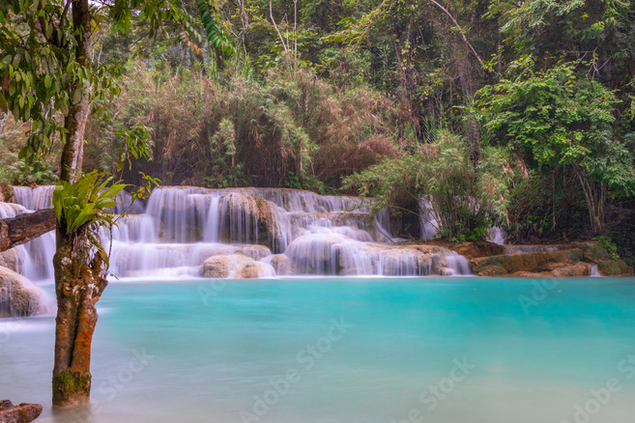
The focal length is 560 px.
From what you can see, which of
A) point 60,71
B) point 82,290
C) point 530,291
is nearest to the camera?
point 60,71

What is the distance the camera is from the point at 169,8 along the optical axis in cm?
361

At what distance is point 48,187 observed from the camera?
15.9 m

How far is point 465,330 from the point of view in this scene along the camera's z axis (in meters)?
7.08

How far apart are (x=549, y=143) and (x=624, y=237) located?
5.20m

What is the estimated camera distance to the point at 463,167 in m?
16.4

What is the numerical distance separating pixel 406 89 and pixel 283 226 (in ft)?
35.5

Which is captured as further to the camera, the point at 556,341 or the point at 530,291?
the point at 530,291

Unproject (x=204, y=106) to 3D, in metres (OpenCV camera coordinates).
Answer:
(-3.79, -3.51, 19.37)

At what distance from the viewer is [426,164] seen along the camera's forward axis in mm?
16738

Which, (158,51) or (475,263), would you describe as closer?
(158,51)

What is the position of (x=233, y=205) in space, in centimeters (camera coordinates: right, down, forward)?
(-240, -16, 1629)

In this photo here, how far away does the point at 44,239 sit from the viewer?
1318 cm

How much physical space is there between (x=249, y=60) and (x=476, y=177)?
10.6m

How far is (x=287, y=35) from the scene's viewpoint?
2591cm

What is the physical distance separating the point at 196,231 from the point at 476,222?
27.5ft

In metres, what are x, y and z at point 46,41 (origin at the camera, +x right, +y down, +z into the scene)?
(-1.42, -0.89, 3.08)

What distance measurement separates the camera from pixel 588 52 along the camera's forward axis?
1592cm

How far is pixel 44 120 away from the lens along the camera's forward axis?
293 cm

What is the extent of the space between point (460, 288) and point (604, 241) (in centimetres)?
688

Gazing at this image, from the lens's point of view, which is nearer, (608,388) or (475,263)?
(608,388)

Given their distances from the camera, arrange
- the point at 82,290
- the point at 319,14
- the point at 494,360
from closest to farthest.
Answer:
the point at 82,290 → the point at 494,360 → the point at 319,14

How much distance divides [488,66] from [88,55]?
18934mm
